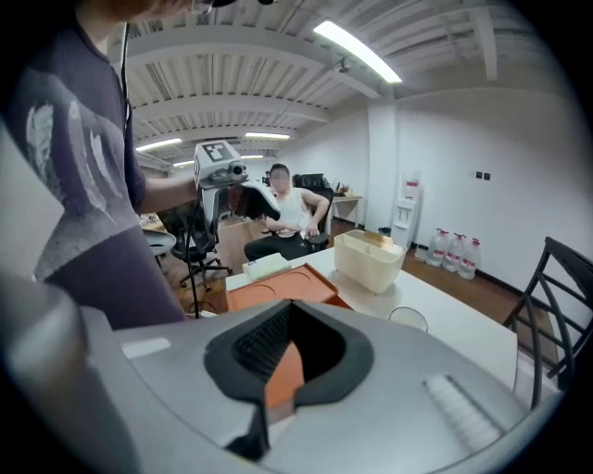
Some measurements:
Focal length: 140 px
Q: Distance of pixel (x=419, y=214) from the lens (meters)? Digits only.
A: 2.17
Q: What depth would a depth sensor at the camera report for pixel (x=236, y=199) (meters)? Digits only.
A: 0.29
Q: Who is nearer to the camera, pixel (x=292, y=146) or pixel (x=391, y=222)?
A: pixel (x=391, y=222)
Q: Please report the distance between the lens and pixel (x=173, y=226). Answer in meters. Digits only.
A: 1.34
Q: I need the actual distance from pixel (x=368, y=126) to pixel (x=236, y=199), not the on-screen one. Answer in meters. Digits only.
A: 3.85
